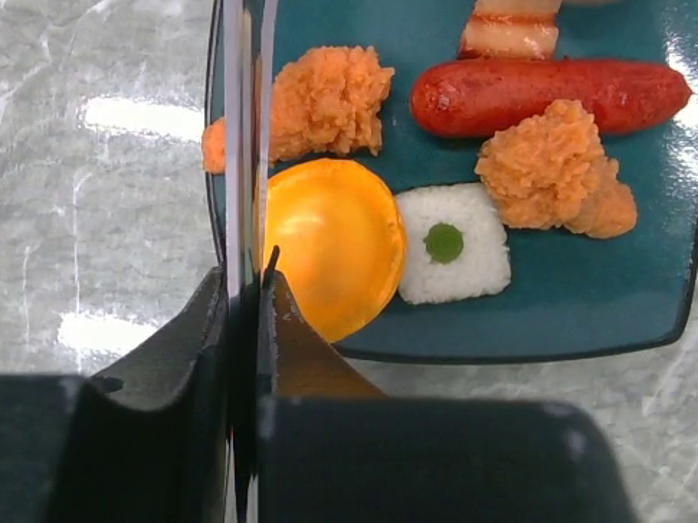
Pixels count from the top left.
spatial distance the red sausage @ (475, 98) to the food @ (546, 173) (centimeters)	3.3
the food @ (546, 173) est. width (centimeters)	4.0
